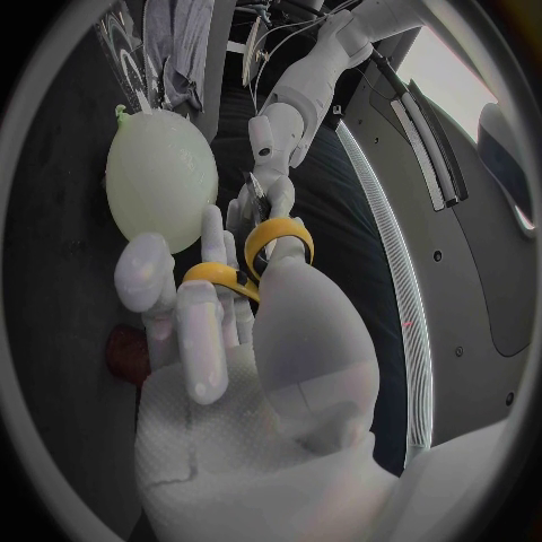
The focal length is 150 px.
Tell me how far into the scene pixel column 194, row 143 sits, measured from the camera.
around 0.144 m
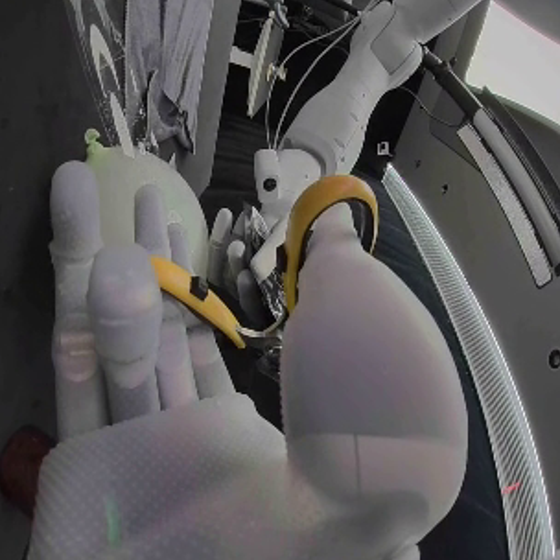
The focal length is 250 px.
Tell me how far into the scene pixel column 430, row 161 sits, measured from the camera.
around 2.109 m
